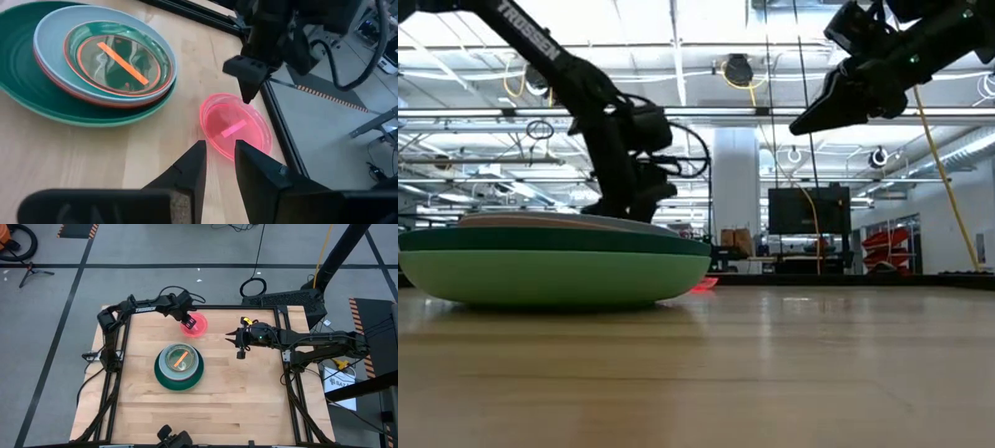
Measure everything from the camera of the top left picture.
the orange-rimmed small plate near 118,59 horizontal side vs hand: left
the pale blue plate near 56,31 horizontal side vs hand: left
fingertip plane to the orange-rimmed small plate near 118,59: 22.6 cm
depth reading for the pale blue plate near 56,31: 27.6 cm
